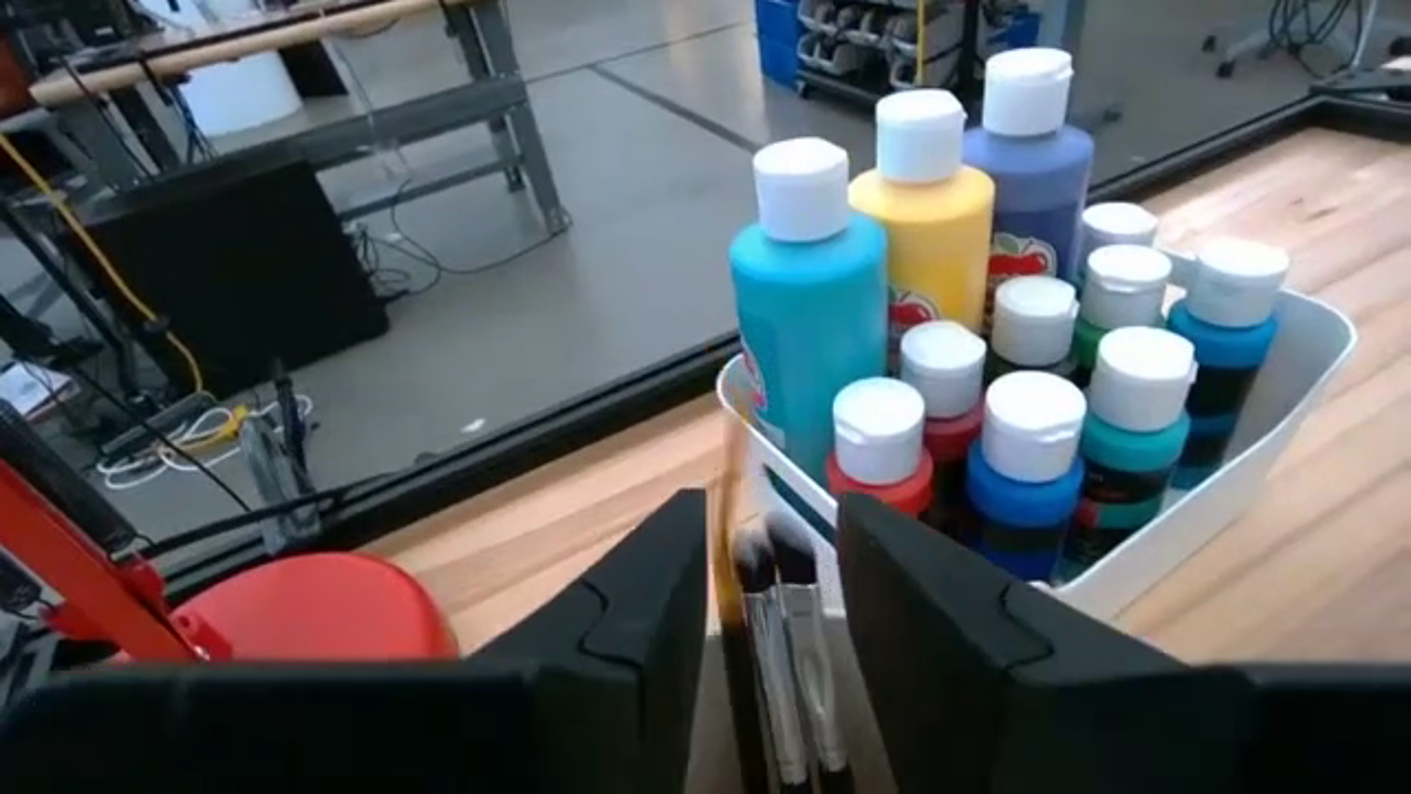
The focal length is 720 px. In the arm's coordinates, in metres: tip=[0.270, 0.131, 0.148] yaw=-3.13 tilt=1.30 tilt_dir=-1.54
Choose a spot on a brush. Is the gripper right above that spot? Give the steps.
Brush: pixel (810, 673)
Where the gripper would land: (786, 686)
Offset right in the picture ≈ 0.005 m
Offset up in the picture ≈ 0.004 m
Picture right, in the arm's axes = (cos(yaw), sin(yaw)) = (cos(-3.13), sin(-3.13)) = (-1.000, -0.012)
Picture up, in the arm's axes = (-sin(yaw), cos(yaw)) = (0.012, -1.000)
Move = offset right × picture right + offset up × picture up = 0.005 × (-1.000, -0.012) + 0.004 × (0.012, -1.000) = (-0.005, -0.004) m
Target = tip + move = (0.270, 0.131) + (-0.005, -0.004) = (0.265, 0.127) m
Distance to move = √((-0.005)² + (-0.004)²) = 0.006 m
Lined up (within 0.02 m)? 0.006 < 0.02, so yes
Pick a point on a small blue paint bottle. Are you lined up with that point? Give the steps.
Small blue paint bottle: pixel (805, 254)
Where the gripper would land: (786, 686)
Offset right in the picture ≈ 0.017 m
Offset up in the picture ≈ 0.119 m
Picture right, in the arm's axes = (cos(yaw), sin(yaw)) = (cos(-3.13), sin(-3.13)) = (-1.000, -0.012)
Picture up, in the arm's axes = (-sin(yaw), cos(yaw)) = (0.012, -1.000)
Move = offset right × picture right + offset up × picture up = 0.017 × (-1.000, -0.012) + 0.119 × (0.012, -1.000) = (-0.016, -0.119) m
Target = tip + move = (0.270, 0.131) + (-0.016, -0.119) = (0.254, 0.012) m
Distance to move = √((-0.016)² + (-0.119)²) = 0.120 m
Lined up (within 0.02 m)? 0.120 ≥ 0.02, so no
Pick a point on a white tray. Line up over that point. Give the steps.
White tray: pixel (1315, 340)
Where the gripper would land: (786, 686)
Offset right in the picture ≈ 0.199 m
Offset up in the picture ≈ 0.139 m
Picture right, in the arm's axes = (cos(yaw), sin(yaw)) = (cos(-3.13), sin(-3.13)) = (-1.000, -0.012)
Picture up, in the arm's axes = (-sin(yaw), cos(yaw)) = (0.012, -1.000)
Move = offset right × picture right + offset up × picture up = 0.199 × (-1.000, -0.012) + 0.139 × (0.012, -1.000) = (-0.197, -0.141) m
Target = tip + move = (0.270, 0.131) + (-0.197, -0.141) = (0.073, -0.010) m
Distance to move = √((-0.197)² + (-0.141)²) = 0.242 m
Lined up already (within 0.02 m)? 0.242 ≥ 0.02, so no
